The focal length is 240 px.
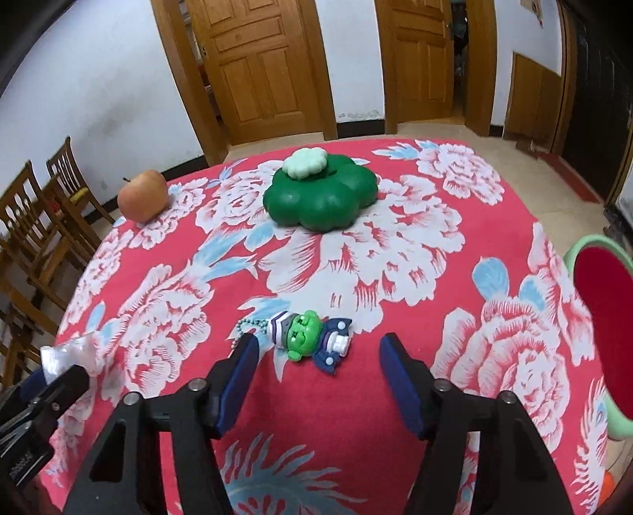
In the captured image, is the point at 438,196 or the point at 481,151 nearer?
the point at 438,196

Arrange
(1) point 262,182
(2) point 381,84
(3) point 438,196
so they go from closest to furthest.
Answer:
(3) point 438,196 → (1) point 262,182 → (2) point 381,84

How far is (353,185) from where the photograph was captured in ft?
0.582

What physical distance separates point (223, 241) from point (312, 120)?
180.2cm

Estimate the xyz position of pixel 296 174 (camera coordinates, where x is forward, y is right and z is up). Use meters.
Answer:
(0.180, -0.016, 0.079)

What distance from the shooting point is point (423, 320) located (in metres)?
0.130

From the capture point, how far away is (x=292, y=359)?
12.1cm

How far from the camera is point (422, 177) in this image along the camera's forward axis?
8.44 inches

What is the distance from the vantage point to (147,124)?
1.198 m

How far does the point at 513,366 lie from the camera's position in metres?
0.100

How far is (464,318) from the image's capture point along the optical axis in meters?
0.124

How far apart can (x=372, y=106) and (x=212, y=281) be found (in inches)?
67.88

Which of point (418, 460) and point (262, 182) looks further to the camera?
point (262, 182)

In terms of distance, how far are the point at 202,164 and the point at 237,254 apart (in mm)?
1826

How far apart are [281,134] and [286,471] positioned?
204.0 cm

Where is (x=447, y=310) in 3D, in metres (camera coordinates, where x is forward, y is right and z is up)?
(0.130, 0.078, -0.021)

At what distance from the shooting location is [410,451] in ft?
0.291
